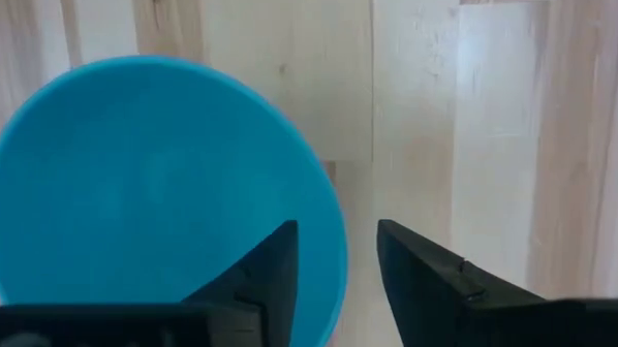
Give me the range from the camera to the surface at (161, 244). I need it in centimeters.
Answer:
That's 18.4 cm.
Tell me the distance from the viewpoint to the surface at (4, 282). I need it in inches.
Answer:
That's 5.1 in.
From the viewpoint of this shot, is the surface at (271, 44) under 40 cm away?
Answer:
yes
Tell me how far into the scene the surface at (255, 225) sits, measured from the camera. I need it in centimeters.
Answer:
It's 19.0 cm away.
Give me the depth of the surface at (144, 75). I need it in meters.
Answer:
0.125 m or so.
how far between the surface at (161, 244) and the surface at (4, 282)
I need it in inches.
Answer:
It comes to 2.6 in.
